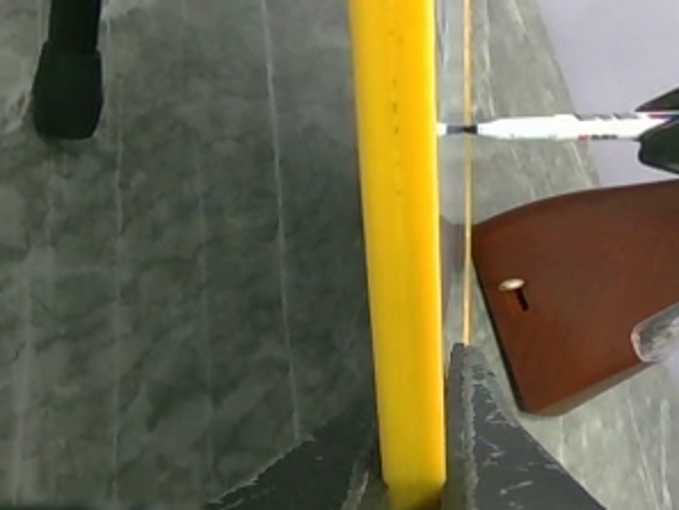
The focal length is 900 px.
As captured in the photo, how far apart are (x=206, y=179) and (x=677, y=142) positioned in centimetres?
17.2

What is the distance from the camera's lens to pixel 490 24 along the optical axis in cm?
61.4

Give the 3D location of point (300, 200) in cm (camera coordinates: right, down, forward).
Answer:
(-1.4, -2.2, 36.5)

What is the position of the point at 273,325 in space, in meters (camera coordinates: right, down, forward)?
(-0.022, 0.025, 0.327)

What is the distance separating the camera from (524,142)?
59.3cm

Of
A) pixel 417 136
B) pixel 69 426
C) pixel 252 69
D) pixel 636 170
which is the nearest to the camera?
pixel 417 136

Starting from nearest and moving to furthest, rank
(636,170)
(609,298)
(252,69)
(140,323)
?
(140,323) → (252,69) → (609,298) → (636,170)

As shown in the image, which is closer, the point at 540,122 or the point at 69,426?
the point at 69,426

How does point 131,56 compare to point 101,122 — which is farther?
point 131,56

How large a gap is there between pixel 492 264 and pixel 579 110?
1.138 ft

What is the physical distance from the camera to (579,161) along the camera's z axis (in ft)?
2.246

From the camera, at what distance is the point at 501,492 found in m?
0.083

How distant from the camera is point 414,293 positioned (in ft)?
0.275

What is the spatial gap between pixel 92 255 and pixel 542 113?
0.448 meters

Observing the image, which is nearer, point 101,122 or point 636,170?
point 101,122

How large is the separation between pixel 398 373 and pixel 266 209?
0.855 ft

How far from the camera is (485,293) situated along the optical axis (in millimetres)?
462

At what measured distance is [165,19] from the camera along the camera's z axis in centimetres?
33.5

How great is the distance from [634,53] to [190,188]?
1.732ft

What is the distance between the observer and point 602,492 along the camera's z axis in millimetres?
514

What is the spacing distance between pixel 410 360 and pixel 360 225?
0.307 metres

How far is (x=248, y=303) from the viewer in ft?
1.047

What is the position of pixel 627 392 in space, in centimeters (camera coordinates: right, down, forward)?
(20.1, 9.6, 60.3)
